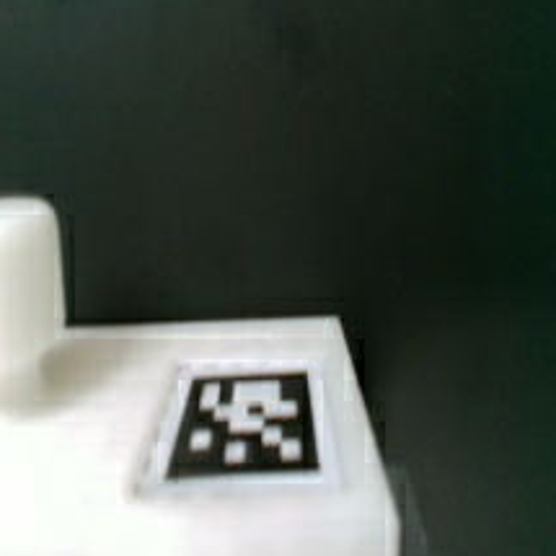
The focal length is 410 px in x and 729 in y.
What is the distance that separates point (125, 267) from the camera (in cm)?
8.8

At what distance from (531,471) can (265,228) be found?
71 mm

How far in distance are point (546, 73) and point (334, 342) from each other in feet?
0.177

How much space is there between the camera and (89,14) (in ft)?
0.266

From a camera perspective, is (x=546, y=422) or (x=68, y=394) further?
(x=546, y=422)

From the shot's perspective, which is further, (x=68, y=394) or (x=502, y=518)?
(x=502, y=518)

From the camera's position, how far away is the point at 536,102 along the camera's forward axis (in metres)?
0.084

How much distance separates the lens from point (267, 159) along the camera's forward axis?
8.5 cm

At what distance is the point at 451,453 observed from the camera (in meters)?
0.095

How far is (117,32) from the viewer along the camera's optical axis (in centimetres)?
8.2

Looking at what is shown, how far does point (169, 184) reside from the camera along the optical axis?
0.281ft

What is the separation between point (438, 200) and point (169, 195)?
5.7 centimetres

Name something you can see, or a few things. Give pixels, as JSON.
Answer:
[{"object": "tag", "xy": [246, 420]}, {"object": "knob", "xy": [19, 293]}]

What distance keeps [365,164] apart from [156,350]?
4.7cm

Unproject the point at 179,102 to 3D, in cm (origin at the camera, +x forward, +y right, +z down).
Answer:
(8.4, -2.0, -2.0)

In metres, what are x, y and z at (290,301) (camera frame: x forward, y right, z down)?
(0.089, 0.003, 0.003)

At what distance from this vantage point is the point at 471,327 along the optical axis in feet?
0.297

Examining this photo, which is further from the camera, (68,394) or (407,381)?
(407,381)
